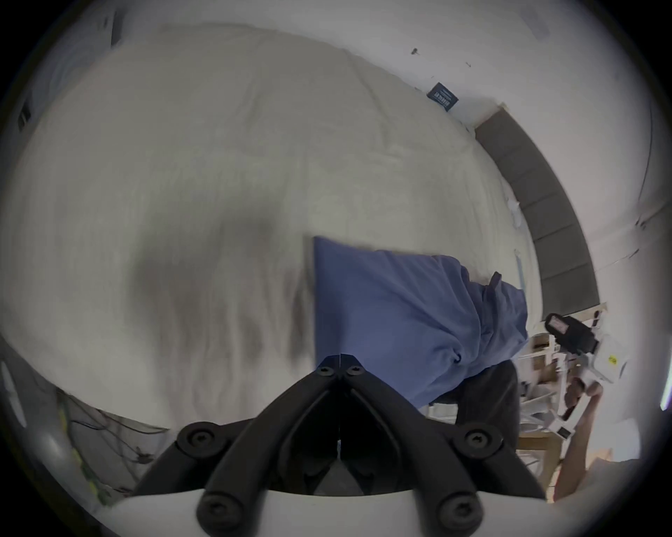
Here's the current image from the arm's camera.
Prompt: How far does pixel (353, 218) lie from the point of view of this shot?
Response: approximately 18.6 centimeters

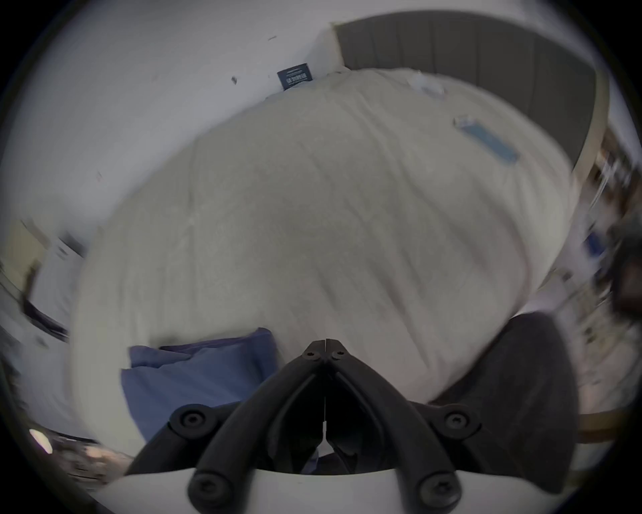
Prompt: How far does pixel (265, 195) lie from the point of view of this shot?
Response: approximately 24.7 centimeters

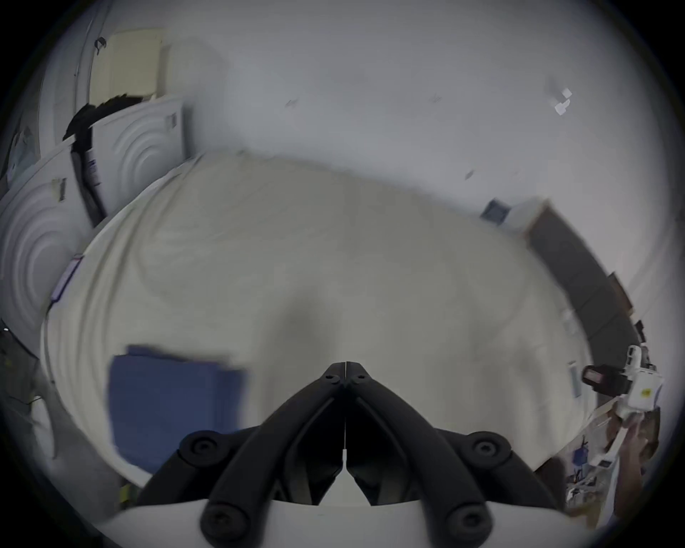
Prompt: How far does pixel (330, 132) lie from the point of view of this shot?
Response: approximately 79.0 centimeters

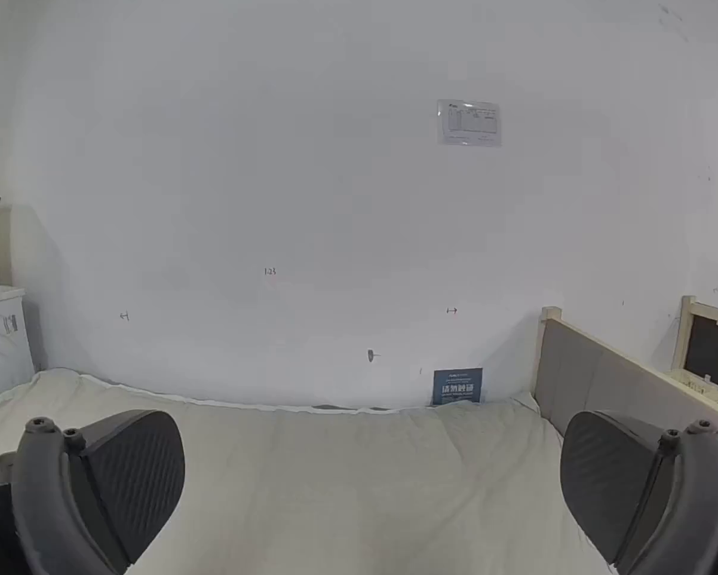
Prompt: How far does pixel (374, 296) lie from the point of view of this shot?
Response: approximately 110.4 centimeters

